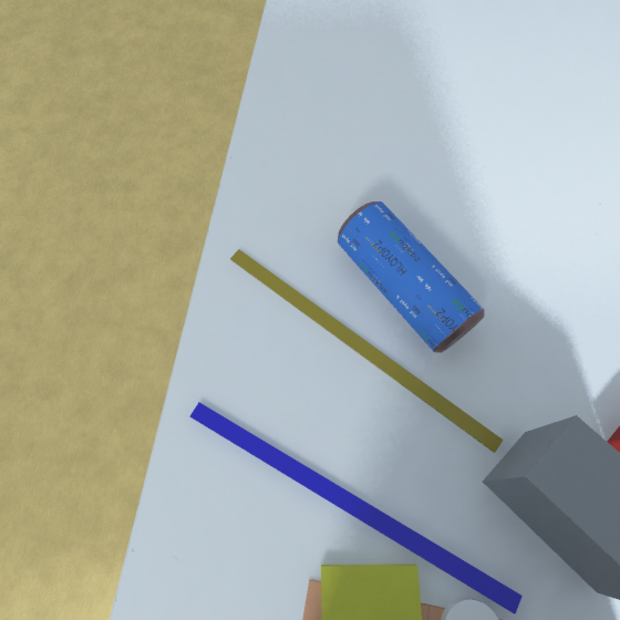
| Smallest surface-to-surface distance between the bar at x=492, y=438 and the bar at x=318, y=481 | 84 mm |
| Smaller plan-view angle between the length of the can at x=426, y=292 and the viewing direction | 37° |
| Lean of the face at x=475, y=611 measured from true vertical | 90° |
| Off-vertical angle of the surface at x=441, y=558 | 90° |
